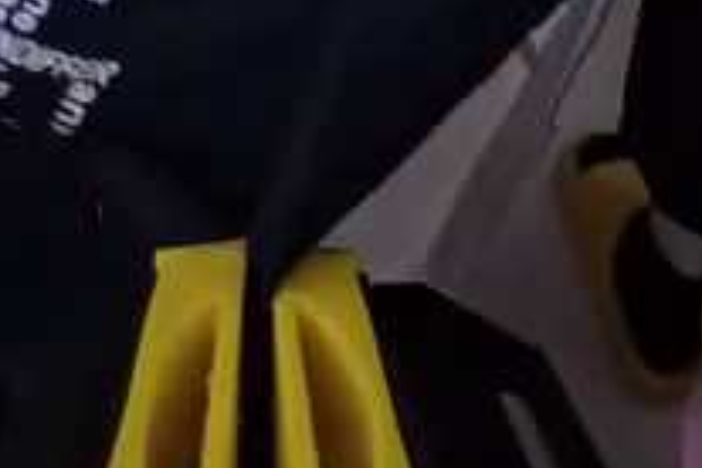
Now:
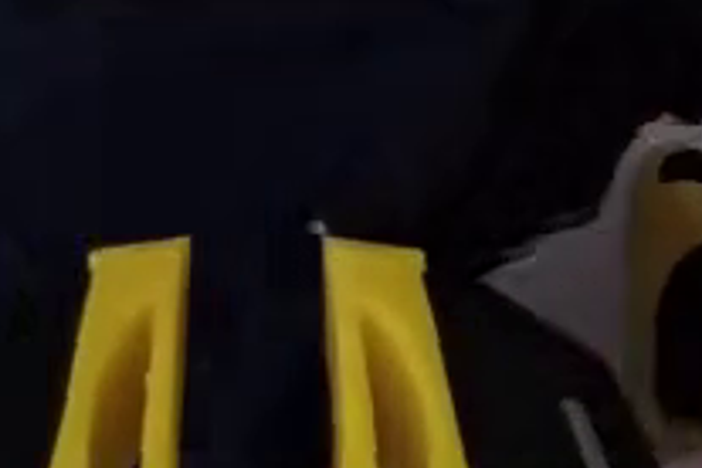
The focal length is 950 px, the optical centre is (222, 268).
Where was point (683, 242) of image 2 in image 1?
[621, 212]
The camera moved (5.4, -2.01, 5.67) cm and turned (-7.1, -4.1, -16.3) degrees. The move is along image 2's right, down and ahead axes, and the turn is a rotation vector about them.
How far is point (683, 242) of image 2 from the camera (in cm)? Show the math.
Match in image 1: (621, 212)
Lens distortion: too large to triangulate
Estimated depth ≈ 91.1 cm
